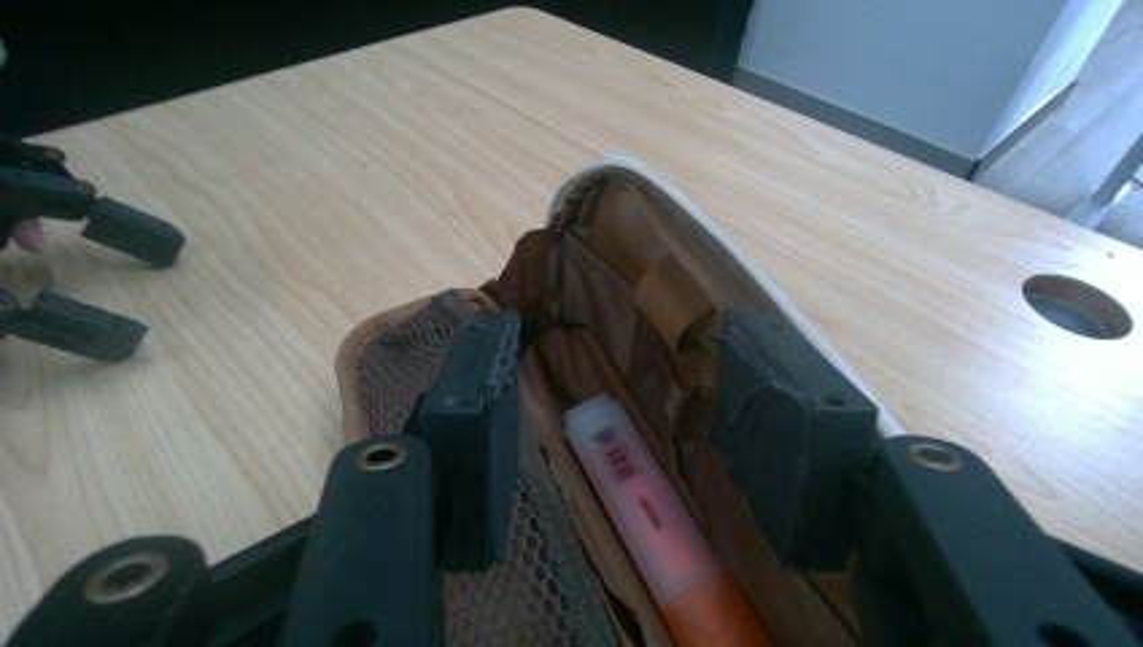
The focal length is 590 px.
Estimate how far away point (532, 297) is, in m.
0.250
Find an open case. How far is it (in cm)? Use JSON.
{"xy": [634, 276], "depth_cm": 19.4}
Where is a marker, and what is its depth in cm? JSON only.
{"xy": [661, 518], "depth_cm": 19.8}
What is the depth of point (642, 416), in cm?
22.3
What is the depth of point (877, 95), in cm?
154.7
